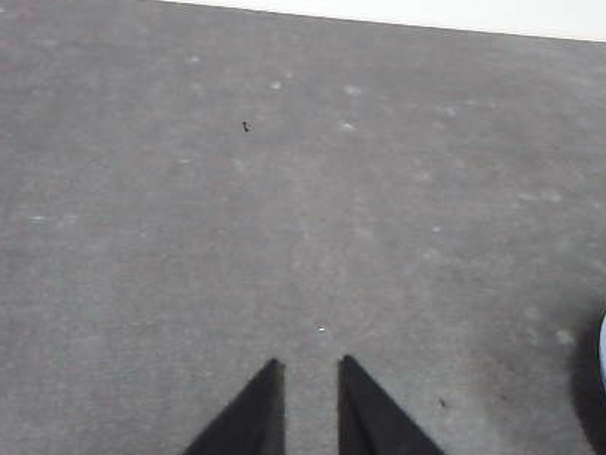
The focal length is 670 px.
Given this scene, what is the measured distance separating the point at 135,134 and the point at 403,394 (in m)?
0.26

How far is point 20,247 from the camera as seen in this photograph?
33.3 centimetres

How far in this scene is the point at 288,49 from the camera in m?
0.62

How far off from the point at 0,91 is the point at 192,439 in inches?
12.75

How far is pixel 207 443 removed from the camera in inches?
3.59

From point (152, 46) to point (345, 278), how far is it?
1.085 ft

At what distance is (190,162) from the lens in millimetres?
423

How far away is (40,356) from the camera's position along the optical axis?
0.907 feet

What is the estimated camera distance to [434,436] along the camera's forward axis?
268 millimetres

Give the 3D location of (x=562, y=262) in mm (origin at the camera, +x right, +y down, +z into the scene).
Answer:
(147, 20, 382)

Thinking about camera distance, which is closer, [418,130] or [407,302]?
[407,302]

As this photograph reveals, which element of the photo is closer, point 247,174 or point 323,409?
point 323,409

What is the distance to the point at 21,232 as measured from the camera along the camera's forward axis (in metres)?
0.34

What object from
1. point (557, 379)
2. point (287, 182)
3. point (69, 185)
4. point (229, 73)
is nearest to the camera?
point (557, 379)

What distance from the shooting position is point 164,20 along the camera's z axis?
2.098ft

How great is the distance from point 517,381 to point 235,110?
11.36 inches

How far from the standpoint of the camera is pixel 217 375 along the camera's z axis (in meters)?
0.28

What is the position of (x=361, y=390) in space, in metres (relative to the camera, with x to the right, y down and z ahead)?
(0.009, 0.026, 0.107)

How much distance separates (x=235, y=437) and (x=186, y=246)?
0.26m

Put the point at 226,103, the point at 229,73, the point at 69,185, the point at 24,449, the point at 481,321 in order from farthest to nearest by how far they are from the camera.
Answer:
the point at 229,73, the point at 226,103, the point at 69,185, the point at 481,321, the point at 24,449

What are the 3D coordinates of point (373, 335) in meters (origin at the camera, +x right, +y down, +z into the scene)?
(0.033, 0.050, 0.312)

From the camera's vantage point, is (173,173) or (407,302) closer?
(407,302)

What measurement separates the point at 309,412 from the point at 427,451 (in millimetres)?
187
